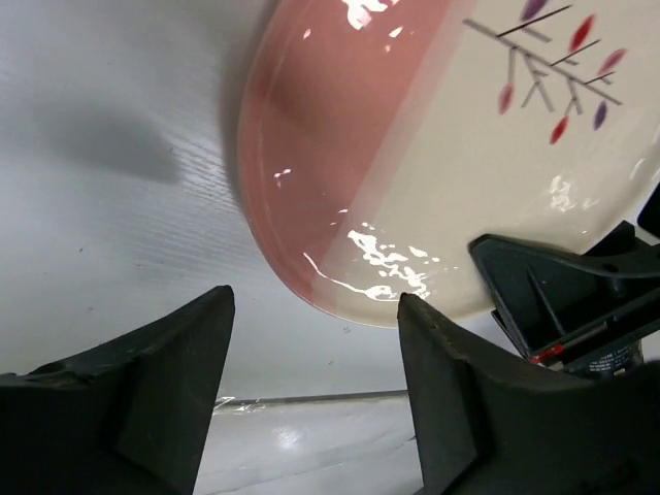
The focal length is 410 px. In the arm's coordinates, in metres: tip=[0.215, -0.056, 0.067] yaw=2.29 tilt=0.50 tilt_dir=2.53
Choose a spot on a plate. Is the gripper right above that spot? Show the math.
Plate: at (410, 128)
Spot straight below the gripper: (264, 218)
Error right in the image ≈ 0.068 m
Error up in the image ≈ 0.031 m
Image right, in the arm's axes = (cos(yaw), sin(yaw)) = (cos(2.29), sin(2.29)) = (-0.659, 0.752)
Image up, in the arm's axes = (-sin(yaw), cos(yaw)) = (-0.752, -0.659)
Move = error right × image right + error up × image up = 0.068 × (-0.659, 0.752) + 0.031 × (-0.752, -0.659) = (-0.068, 0.031) m
Goal = tip + move = (0.215, -0.056) + (-0.068, 0.031) = (0.147, -0.025) m
Length of the move = √((-0.068)² + 0.031²) = 0.075 m
Lined up (within 0.02 m)? 0.075 ≥ 0.02, so no
